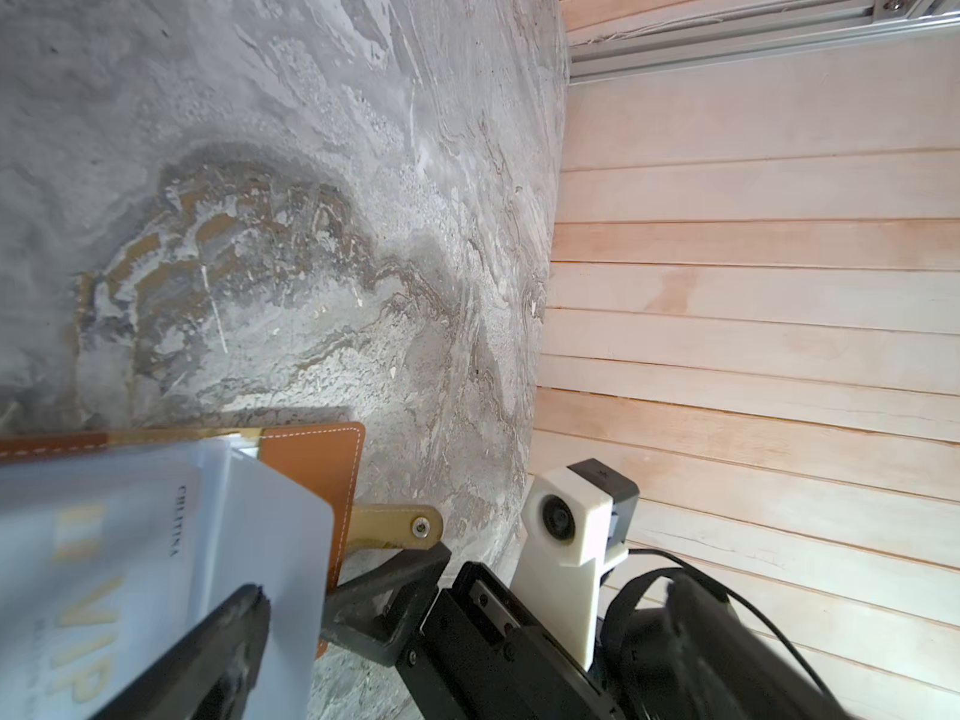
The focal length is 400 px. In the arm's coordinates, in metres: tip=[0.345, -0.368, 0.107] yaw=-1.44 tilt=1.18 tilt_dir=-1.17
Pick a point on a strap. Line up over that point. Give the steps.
Strap: pixel (391, 527)
Where the gripper would land: (233, 530)
Error right in the picture ≈ 0.082 m
Error up in the picture ≈ -0.046 m
Picture right, in the arm's axes = (cos(yaw), sin(yaw)) = (cos(-1.44), sin(-1.44)) = (0.130, -0.991)
Picture up, in the arm's axes = (-sin(yaw), cos(yaw)) = (0.991, 0.130)
Move = error right · picture right + error up · picture up = 0.082 · (0.130, -0.991) + (-0.046) · (0.991, 0.130) = (-0.035, -0.087) m
New position = tip + move = (0.345, -0.368) + (-0.035, -0.087) = (0.310, -0.455) m
Distance to move = √((-0.035)² + (-0.087)²) = 0.094 m
Lined up to begin with (within 0.02 m)? 0.094 ≥ 0.02, so no
